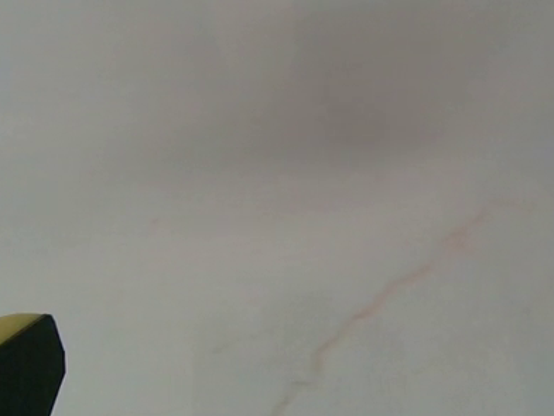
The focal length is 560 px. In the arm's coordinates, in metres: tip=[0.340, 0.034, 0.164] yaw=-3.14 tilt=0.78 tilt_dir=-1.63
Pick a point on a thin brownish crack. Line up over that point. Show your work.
Thin brownish crack: pixel (452, 245)
Where the gripper would land: (309, 335)
Error right in the image ~ 0.064 m
Error up in the image ~ 0.039 m
Image right, in the arm's axes = (cos(yaw), sin(yaw)) = (cos(-3.14), sin(-3.14)) = (-1.000, -0.002)
Image up, in the arm's axes = (-sin(yaw), cos(yaw)) = (0.002, -1.000)
Move = error right * image right + error up * image up = 0.064 * (-1.000, -0.002) + 0.039 * (0.002, -1.000) = (-0.064, -0.039) m
Target = tip + move = (0.340, 0.034) + (-0.064, -0.039) = (0.276, -0.005) m
Length of the move = sqrt((-0.064)**2 + (-0.039)**2) = 0.075 m
Lined up to begin with (within 0.02 m)? 0.075 >= 0.02, so no
